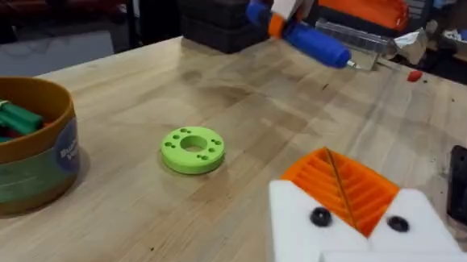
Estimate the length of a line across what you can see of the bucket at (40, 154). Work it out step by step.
Actual size: about 14.6 cm
Edge pixels: (39, 79), (39, 205)
Size in the image = 205 - 79 = 126 px
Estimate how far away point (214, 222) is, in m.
0.341
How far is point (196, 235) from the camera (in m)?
0.323
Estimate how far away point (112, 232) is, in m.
0.312
